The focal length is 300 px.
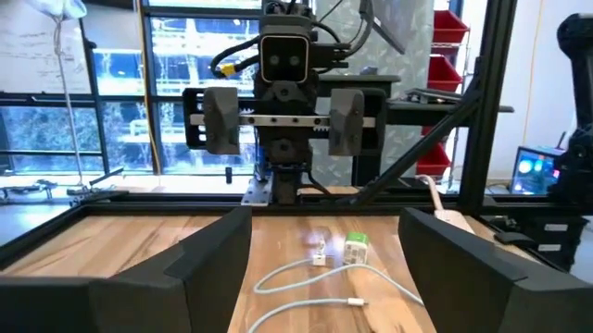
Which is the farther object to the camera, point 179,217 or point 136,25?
point 136,25

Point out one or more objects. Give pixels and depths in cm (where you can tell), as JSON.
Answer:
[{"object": "small plug", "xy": [355, 302], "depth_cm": 34.4}, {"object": "white cable", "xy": [319, 258]}]

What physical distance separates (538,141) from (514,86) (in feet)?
1.828

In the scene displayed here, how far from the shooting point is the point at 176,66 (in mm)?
2833

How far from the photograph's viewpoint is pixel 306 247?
0.478m

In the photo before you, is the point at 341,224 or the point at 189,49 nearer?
the point at 341,224

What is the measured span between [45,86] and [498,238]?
12.350 feet

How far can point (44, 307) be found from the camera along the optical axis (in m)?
0.035

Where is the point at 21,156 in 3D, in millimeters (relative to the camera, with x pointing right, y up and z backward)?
(-2900, 139, -3103)

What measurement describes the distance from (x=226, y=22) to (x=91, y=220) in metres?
2.642

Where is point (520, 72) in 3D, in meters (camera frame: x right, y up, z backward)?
(1.860, 0.820, -2.492)

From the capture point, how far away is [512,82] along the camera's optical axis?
2.513 meters

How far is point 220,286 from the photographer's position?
7.6cm

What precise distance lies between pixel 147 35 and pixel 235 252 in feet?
10.797

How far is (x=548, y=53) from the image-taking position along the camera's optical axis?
244.9 cm

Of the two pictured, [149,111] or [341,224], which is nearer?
[341,224]

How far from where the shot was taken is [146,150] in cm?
304.3

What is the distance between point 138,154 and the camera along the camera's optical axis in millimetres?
3057
